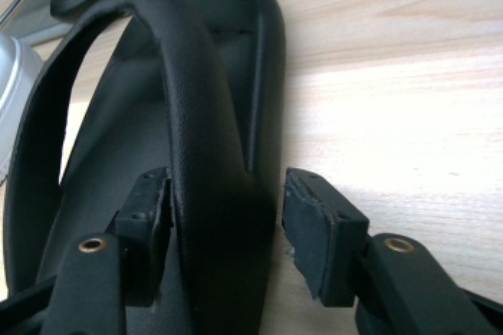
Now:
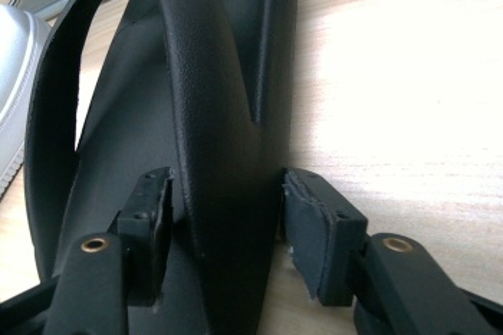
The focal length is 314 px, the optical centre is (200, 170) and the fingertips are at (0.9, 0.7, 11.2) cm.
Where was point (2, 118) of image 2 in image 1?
out of view
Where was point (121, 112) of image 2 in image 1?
[107, 151]
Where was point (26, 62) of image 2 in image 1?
[9, 88]
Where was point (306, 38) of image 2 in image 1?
[294, 93]
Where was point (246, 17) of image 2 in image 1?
[238, 66]
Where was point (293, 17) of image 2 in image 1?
[282, 72]
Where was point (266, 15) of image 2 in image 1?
[258, 67]
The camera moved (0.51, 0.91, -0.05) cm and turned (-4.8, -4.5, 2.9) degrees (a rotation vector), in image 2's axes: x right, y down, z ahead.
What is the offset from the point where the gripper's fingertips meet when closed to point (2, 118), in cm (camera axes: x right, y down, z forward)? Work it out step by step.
Match in image 1: out of view, so can't triangulate
Estimated depth ≈ 22.3 cm
Right of the camera ≈ -14.3 cm
Down from the camera ≈ -3.7 cm
Offset = (right, down, depth) - fingertips = (-14.3, -3.7, 22.3) - (0.9, 0.7, 11.2) = (-15.2, -4.4, 11.1) cm
Would closing now pinch that exact spot? no
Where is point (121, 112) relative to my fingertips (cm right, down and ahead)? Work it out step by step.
Match in image 1: (107, 151)
Lens distortion: small
With the camera's turn undone = (107, 151) rotated by (4.8, 4.5, -2.9) degrees = (131, 129)
Parallax in y = 129 - 112 = 17 px
Pixels from centre = 129 - 170 = -41 px
Depth = (focal length × move down - pixels from centre × move ahead) / parallax = (314 × 0.91 - (-41) × (-0.05)) / 17 = (285.74 - 2.05) / 17 = 283.69 / 17 = 16.7 cm
Right of the camera = (x - centre x) × depth / focal length = (121 - 200) × 16.7 / 314 = -4.2 cm
Down from the camera = (y - centre y) × depth / focal length = (112 - 170) × 16.7 / 314 = -3.1 cm
Offset = (right, down, depth) - fingertips = (-4.2, -3.1, 16.7) - (0.9, 0.7, 11.2) = (-5.1, -3.8, 5.5) cm
Would closing now pinch that exact spot? no
